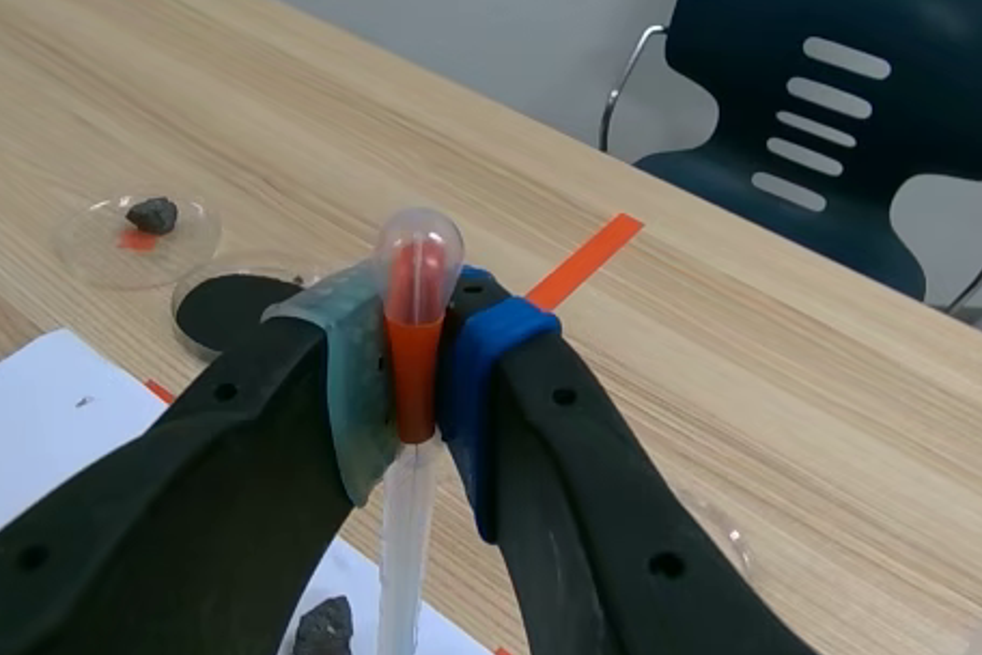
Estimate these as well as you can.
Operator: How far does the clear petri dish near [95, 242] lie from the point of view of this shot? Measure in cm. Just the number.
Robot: 49.8
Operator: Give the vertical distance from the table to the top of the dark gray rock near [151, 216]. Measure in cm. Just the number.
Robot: 1.9
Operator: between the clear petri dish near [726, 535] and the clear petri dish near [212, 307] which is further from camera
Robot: clear petri dish near [212, 307]
